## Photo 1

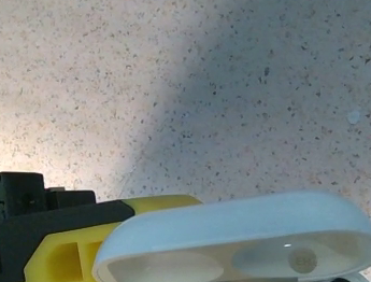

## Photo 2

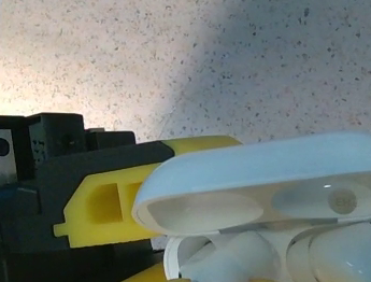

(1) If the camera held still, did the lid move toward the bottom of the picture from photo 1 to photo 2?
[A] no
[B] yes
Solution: A
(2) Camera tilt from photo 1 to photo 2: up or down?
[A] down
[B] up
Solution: A
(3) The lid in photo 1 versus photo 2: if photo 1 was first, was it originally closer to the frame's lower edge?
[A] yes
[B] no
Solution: A
